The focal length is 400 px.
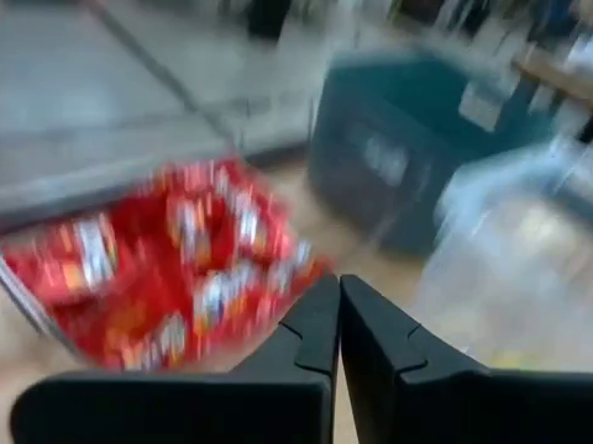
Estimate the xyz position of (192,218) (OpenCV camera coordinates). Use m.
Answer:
(-0.068, -0.002, 0.264)

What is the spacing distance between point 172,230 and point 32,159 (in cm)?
156.6

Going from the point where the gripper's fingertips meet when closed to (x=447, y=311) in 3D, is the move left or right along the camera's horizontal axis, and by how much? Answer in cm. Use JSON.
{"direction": "right", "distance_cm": 11.8}

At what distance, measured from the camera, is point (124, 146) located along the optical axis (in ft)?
5.698

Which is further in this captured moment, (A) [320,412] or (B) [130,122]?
(B) [130,122]

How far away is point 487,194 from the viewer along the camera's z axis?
215 millimetres

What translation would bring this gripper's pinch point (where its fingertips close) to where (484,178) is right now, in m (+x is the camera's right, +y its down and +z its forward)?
(0.086, -0.043, 0.097)

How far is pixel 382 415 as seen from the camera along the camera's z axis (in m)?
0.069

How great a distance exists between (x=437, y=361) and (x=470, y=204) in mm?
139

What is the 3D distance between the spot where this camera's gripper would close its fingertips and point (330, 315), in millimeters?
32

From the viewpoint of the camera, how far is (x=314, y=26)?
3973 mm

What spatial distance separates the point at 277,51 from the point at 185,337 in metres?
3.276

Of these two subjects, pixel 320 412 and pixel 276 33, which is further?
pixel 276 33

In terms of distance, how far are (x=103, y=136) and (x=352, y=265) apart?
5.587ft

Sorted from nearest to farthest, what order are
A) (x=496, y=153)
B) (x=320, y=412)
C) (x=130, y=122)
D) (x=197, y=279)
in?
(x=320, y=412), (x=197, y=279), (x=496, y=153), (x=130, y=122)

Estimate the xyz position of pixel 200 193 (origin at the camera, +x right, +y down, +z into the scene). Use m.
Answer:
(-0.068, -0.020, 0.285)

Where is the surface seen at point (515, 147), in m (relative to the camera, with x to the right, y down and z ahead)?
(0.262, -0.089, 0.469)

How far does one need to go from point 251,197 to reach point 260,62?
9.300 feet

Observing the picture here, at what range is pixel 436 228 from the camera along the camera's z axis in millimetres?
338

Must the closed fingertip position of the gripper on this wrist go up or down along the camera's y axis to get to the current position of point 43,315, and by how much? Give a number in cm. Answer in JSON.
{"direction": "down", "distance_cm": 3.0}

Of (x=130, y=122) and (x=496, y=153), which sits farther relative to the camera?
(x=130, y=122)

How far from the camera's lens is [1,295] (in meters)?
0.237

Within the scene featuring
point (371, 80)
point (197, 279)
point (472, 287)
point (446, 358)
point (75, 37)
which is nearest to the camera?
point (446, 358)

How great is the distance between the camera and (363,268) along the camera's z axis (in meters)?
0.349

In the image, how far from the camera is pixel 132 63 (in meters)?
2.307

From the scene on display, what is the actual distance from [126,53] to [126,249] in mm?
2522

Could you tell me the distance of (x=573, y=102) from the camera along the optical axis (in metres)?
1.344
